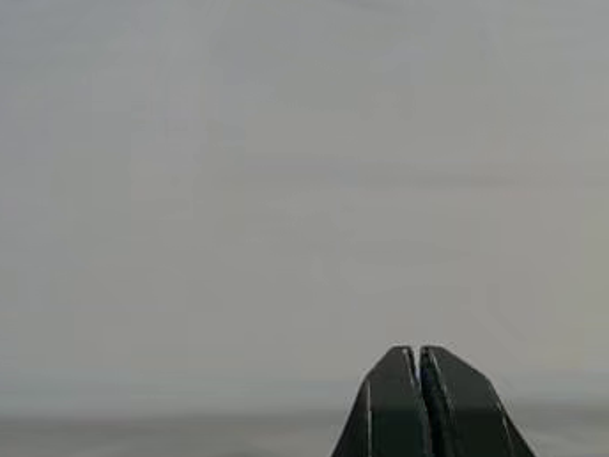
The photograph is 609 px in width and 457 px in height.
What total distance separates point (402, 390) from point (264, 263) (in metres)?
0.256

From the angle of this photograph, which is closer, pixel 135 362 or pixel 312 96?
pixel 135 362

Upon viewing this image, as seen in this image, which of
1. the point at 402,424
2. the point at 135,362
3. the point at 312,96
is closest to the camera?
the point at 402,424

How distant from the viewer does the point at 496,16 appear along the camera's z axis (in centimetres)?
43.2

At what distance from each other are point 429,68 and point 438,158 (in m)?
0.069

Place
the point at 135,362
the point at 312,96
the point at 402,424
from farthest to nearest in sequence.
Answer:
1. the point at 312,96
2. the point at 135,362
3. the point at 402,424

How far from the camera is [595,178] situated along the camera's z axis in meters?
0.353

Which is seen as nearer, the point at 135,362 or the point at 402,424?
the point at 402,424

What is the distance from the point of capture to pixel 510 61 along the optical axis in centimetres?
40.8

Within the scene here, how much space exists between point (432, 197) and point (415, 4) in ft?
0.498

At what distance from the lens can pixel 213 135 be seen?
15.62 inches

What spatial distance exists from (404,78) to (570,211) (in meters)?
0.125

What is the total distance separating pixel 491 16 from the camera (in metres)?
0.432

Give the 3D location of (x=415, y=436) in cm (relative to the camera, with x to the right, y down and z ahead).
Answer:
(1.3, 2.4, 8.0)

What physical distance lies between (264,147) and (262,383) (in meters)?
0.134

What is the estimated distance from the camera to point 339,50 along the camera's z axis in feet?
1.405

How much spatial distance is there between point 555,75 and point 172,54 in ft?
0.735

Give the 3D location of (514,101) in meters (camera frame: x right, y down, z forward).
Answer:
(0.115, -0.069, 0.389)

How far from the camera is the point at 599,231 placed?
33.4 centimetres

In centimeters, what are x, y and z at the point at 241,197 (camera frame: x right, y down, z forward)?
(-3.2, -1.5, 36.9)

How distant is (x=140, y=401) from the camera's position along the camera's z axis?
313 mm

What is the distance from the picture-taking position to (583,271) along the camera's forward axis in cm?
32.3
